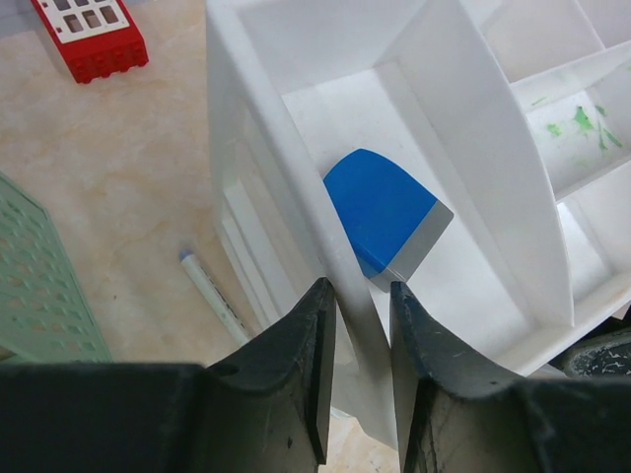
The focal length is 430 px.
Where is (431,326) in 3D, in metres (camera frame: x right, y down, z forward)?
(0.027, 0.021, 0.097)

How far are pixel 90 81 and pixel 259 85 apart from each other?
31.6cm

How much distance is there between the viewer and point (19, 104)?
1.244 feet

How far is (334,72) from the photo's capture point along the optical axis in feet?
0.691

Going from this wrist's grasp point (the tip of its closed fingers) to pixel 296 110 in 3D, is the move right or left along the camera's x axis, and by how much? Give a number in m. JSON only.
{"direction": "left", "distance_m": 0.025}

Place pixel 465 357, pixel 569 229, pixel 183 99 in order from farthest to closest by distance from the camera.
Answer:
1. pixel 183 99
2. pixel 569 229
3. pixel 465 357

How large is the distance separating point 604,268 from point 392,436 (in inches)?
6.44

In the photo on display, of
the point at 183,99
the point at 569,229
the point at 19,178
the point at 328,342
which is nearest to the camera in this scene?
the point at 328,342

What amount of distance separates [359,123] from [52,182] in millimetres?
282

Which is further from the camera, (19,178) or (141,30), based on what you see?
(141,30)

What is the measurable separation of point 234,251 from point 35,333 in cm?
14.1

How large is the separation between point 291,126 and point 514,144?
99 millimetres

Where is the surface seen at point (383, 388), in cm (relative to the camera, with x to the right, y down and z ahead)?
(2.2, 4.8, 13.4)

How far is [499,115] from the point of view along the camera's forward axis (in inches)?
7.01

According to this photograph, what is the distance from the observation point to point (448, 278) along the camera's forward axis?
202 mm

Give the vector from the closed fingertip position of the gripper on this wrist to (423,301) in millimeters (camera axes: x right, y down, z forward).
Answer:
(35, 11, 50)

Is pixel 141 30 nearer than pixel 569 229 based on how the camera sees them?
No

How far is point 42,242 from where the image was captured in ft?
1.026

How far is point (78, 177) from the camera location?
1.225 ft

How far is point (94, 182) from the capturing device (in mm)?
375

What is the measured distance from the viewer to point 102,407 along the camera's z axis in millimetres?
34

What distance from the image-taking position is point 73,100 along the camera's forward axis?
15.31 inches

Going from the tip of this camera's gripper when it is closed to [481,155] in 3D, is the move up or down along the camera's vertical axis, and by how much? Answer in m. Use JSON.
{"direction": "up", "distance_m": 0.058}

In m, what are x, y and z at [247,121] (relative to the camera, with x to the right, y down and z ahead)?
(-0.024, -0.042, 0.161)

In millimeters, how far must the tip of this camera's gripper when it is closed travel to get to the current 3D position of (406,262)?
40

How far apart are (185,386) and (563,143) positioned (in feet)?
0.821

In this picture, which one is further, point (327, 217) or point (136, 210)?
point (136, 210)
